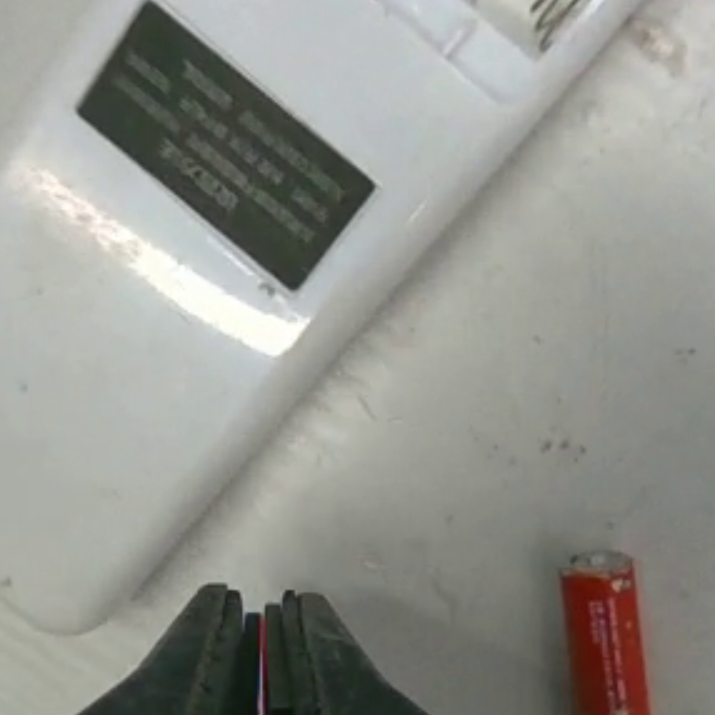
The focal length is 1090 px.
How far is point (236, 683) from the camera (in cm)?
12.0
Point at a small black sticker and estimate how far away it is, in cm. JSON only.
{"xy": [173, 106], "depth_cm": 13.7}
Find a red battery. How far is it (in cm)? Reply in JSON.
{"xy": [601, 581], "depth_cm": 14.9}
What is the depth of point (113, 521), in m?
0.155
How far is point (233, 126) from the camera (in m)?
0.135
